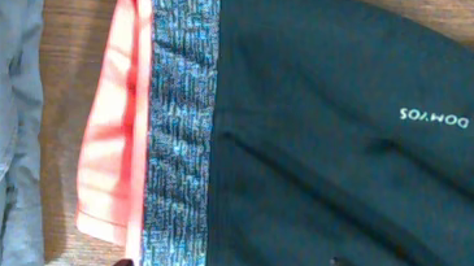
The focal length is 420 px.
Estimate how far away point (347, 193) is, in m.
0.259
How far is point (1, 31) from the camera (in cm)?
24.1
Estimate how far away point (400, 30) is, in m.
0.244
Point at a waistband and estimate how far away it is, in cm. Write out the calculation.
Pixel: (183, 104)
Opposite edges: (148, 109), (213, 112)
Size in pixels = √((213 − 148)² + (112 − 109)²) = 65 px
Physical size ≈ 3.8 cm
Depth = focal length × physical size ÷ size in pixels = 420 × 3.8 ÷ 65 = 24.6 cm
